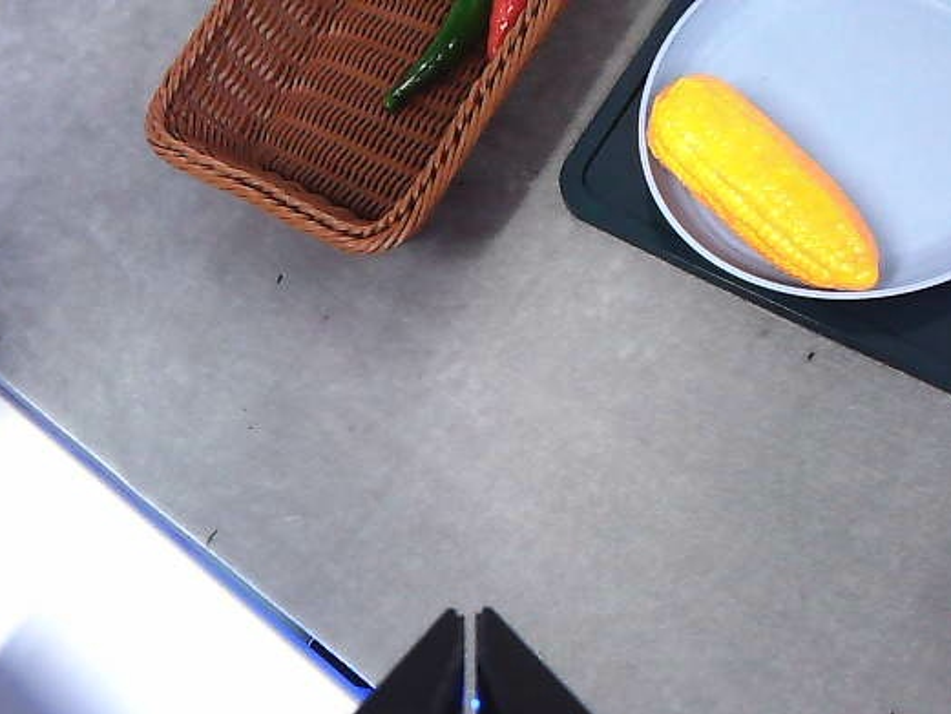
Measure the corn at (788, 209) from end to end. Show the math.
True size ~ 13.2 cm
Opposite edges: (663, 92), (869, 286)
Apparent size = sqrt((869 - 663)**2 + (286 - 92)**2) = 283 px
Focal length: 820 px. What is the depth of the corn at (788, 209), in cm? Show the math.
Depth = focal length * true size / apparent size = 820 * 13.2 / 283 = 38.2 cm
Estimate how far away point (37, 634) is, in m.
0.47
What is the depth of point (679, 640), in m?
0.38
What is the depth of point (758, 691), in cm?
36.3
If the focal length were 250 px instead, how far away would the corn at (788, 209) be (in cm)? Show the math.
Depth = focal length * true size / apparent size = 250 * 13.2 / 283 = 11.7 cm
